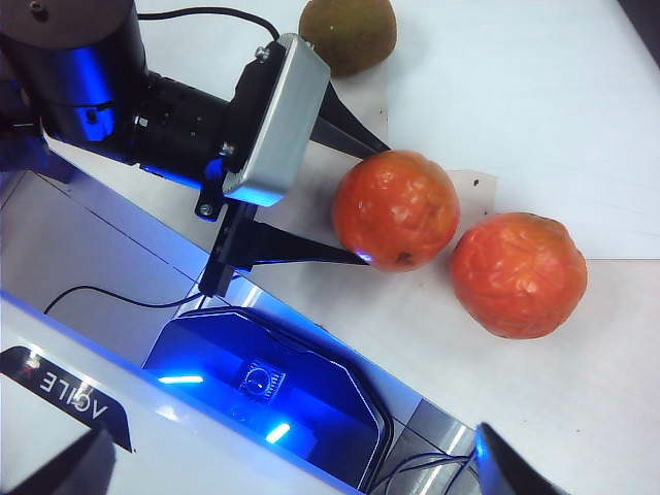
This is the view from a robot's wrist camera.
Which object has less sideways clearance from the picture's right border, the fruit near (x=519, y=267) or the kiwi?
the fruit
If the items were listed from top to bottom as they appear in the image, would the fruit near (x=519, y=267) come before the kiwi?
no
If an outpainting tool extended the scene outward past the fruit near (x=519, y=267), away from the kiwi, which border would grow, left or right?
right
